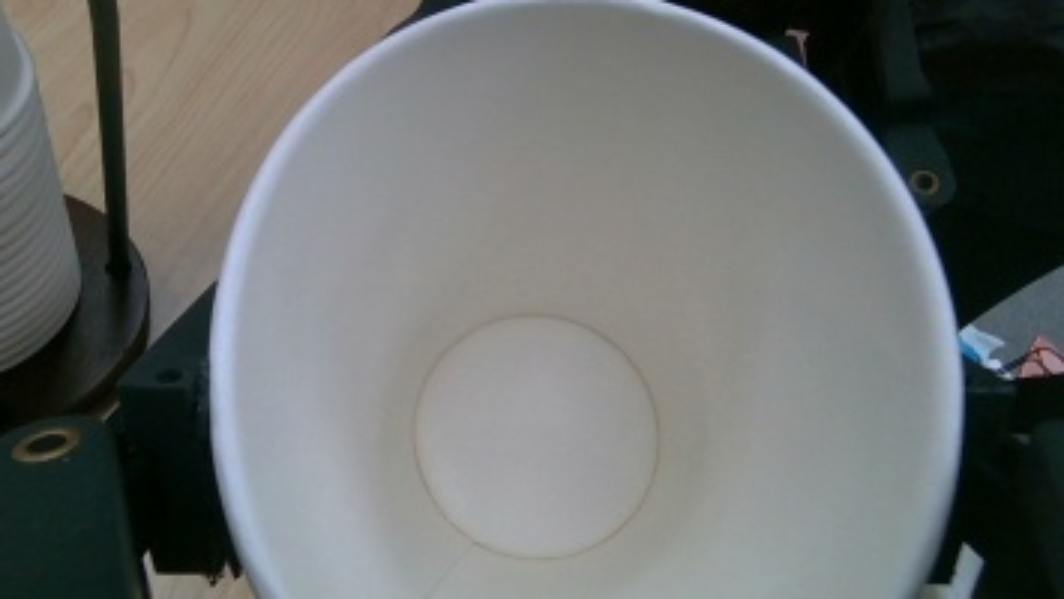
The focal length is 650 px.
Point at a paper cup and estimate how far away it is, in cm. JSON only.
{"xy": [540, 384], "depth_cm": 11.0}
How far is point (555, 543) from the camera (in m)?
0.104
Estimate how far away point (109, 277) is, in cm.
23.2
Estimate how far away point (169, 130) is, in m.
0.300
